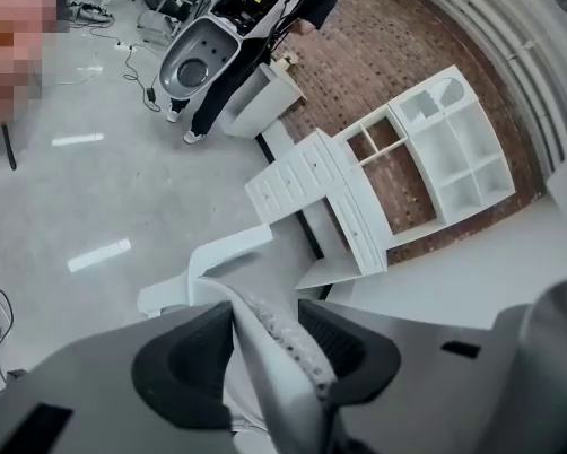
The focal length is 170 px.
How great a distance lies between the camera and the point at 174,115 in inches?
36.79

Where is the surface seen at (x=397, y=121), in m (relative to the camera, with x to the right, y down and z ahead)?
(0.815, -0.720, 0.974)

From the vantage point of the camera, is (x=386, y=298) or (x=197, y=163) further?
(x=386, y=298)

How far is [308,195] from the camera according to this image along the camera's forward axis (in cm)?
110.8

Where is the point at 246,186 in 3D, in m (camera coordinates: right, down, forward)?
(-0.296, -0.326, 1.340)

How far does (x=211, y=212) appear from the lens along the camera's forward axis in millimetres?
1023

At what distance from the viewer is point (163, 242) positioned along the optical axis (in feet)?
2.401

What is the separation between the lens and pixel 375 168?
4.593 ft

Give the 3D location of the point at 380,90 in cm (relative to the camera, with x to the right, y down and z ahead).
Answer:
(87.9, -116.5, 115.3)

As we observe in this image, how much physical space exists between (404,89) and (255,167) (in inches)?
60.48

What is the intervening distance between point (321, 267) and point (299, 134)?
1.331 m

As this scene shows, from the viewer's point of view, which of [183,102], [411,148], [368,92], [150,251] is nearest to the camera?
[150,251]

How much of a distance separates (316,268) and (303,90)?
1776 millimetres

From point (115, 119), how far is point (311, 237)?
6.394 ft

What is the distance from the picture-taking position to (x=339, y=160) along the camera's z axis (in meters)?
1.047

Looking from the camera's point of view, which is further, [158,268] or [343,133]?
[343,133]

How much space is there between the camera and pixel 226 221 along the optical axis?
1091 millimetres

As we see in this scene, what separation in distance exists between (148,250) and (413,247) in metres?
2.003

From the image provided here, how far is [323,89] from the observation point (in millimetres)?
1352

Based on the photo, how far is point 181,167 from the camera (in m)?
0.935

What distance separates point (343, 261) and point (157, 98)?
205.6 cm

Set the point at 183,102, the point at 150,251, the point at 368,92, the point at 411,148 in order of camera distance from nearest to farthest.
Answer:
1. the point at 150,251
2. the point at 183,102
3. the point at 411,148
4. the point at 368,92

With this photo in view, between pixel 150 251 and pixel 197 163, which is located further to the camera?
pixel 197 163
